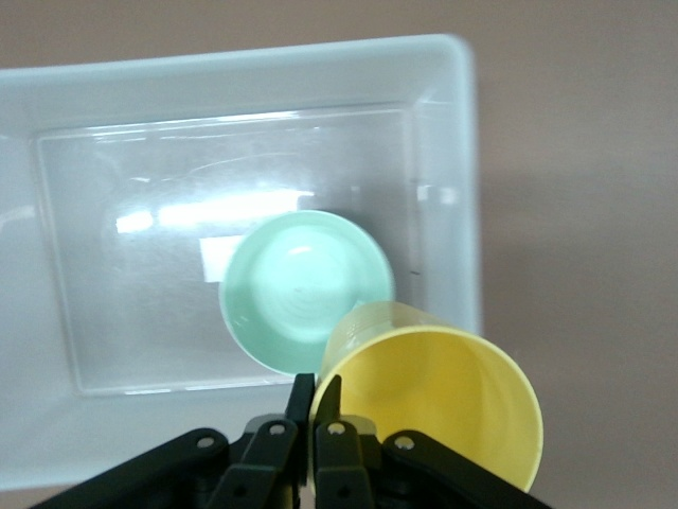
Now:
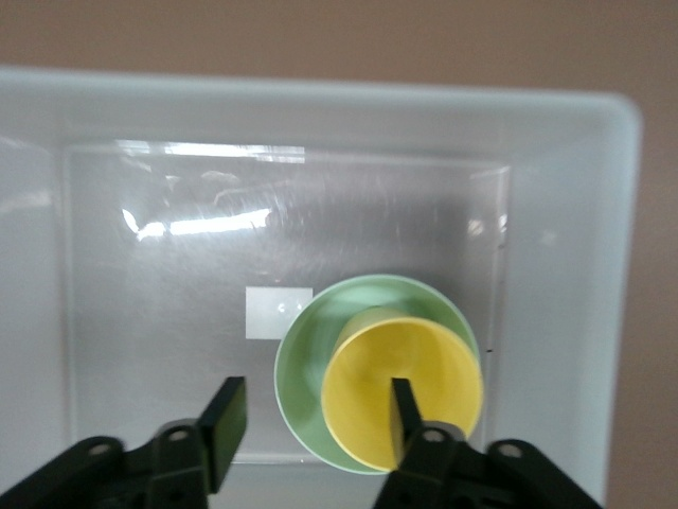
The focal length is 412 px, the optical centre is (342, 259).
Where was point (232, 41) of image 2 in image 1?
[162, 31]
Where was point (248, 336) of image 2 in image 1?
[207, 280]
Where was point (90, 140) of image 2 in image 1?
[56, 129]
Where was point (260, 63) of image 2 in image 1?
[188, 46]
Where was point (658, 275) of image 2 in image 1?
[558, 191]
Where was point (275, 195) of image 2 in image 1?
[216, 158]
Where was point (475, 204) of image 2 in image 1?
[387, 146]
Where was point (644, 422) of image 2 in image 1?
[560, 322]
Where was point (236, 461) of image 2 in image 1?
[212, 387]
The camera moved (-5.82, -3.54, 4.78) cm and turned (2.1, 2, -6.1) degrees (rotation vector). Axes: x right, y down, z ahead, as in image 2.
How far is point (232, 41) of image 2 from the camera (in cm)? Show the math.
Same point in image 1: (162, 31)
Lens distortion: small
Without the rotation = (162, 31) rotated by (-2.1, -2, 6.1) degrees = (173, 29)
Shift in x = 173 - 232 = -59 px
Pixels from centre = 173 - 342 = -169 px
Depth = (focal length · move right - pixels from centre · move ahead) / shift = (412 · (-5.82) - (-169) · 4.78) / (-59) = (-2397.84 - (-807.82)) / (-59) = -1590.02 / (-59) = 26.9 cm
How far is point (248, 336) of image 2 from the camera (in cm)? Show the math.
Same point in image 1: (207, 280)
Lens distortion: small
Without the rotation = (207, 280) rotated by (-2.1, -2, 6.1) degrees = (188, 280)
Shift in x = 188 - 248 = -60 px
Pixels from centre = 188 - 342 = -154 px
Depth = (focal length · move right - pixels from centre · move ahead) / shift = (412 · (-5.82) - (-154) · 4.78) / (-60) = (-2397.84 - (-736.12)) / (-60) = -1661.72 / (-60) = 27.7 cm
